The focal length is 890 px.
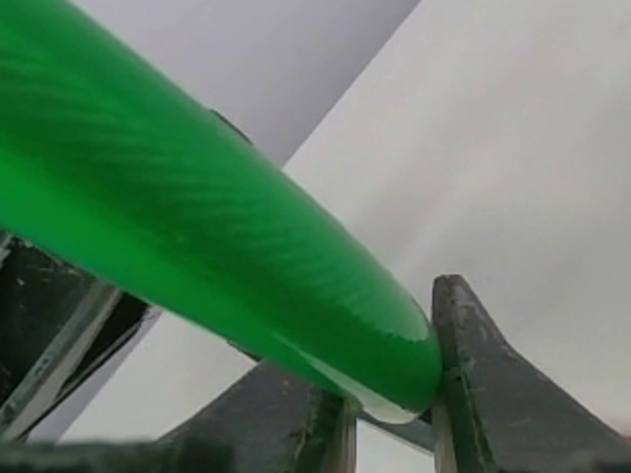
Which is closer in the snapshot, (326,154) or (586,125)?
(586,125)

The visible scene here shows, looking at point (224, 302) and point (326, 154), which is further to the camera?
point (326, 154)

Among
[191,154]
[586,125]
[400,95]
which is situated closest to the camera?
[191,154]

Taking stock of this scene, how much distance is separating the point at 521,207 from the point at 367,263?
0.39 metres

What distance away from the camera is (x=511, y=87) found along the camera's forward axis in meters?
0.56

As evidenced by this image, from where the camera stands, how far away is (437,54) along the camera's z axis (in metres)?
0.68

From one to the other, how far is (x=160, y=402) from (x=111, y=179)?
602mm

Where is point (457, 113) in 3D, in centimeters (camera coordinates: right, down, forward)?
(9.8, -8.4, 59.3)

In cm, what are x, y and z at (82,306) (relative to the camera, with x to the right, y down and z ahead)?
(-4.9, 1.5, 19.5)

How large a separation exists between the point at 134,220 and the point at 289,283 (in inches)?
0.66

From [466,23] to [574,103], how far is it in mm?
204

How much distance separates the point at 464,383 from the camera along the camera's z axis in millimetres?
95

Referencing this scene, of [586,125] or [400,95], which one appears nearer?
[586,125]

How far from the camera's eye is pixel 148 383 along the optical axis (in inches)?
27.04

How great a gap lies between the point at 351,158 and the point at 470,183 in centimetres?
16.2

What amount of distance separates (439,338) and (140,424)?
57.0 cm

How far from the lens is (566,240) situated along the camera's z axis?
42.2 cm

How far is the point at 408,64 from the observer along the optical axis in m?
0.71

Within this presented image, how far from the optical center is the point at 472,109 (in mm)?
579

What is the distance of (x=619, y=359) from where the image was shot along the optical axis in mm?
352

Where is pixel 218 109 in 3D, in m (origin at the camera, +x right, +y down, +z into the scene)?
(-0.086, -0.116, 0.811)

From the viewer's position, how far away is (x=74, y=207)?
0.222 ft

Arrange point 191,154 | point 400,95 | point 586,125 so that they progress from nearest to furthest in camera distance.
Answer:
point 191,154 → point 586,125 → point 400,95
